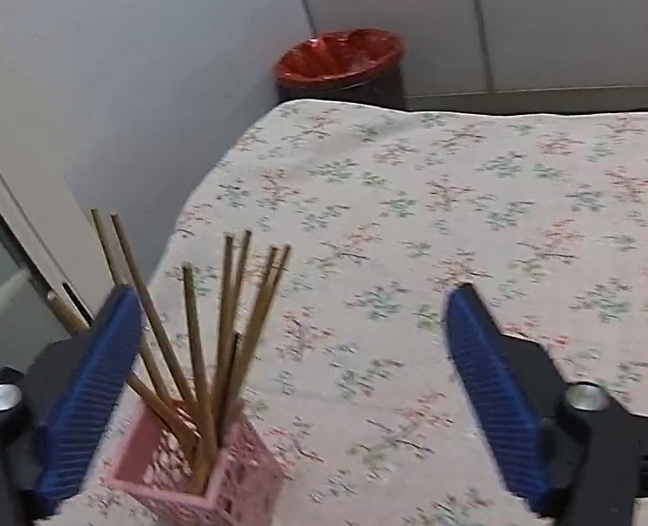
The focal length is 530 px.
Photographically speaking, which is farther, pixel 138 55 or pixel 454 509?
pixel 138 55

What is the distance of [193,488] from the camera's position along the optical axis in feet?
1.06

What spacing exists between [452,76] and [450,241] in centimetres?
74.2

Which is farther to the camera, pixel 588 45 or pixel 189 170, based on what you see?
pixel 588 45

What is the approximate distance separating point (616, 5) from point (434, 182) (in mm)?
692

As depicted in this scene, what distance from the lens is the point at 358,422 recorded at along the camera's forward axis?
1.280 ft

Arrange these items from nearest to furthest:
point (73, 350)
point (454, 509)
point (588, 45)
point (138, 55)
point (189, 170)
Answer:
1. point (73, 350)
2. point (454, 509)
3. point (138, 55)
4. point (189, 170)
5. point (588, 45)

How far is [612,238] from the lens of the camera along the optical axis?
0.43 metres

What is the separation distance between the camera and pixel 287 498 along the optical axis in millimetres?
357

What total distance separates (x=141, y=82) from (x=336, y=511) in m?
0.61

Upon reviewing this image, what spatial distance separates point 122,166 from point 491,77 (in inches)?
31.98

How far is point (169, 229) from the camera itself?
30.60 inches

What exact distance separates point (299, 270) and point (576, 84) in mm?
847

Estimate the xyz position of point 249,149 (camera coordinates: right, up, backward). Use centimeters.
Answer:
(-9.6, 14.4, -65.5)

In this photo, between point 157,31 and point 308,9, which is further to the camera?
point 308,9

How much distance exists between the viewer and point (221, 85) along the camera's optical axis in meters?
0.86

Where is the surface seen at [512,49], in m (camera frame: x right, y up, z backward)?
(0.411, 0.439, -1.006)

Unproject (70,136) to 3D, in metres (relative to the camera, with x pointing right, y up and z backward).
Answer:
(-0.316, 0.148, -0.586)

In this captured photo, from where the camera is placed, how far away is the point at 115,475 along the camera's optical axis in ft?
0.94

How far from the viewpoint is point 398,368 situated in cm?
41.5

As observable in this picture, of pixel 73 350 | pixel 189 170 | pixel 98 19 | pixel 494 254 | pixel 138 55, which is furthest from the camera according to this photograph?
pixel 189 170

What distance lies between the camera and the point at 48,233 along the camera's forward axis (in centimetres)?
43.2

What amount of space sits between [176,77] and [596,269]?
645mm
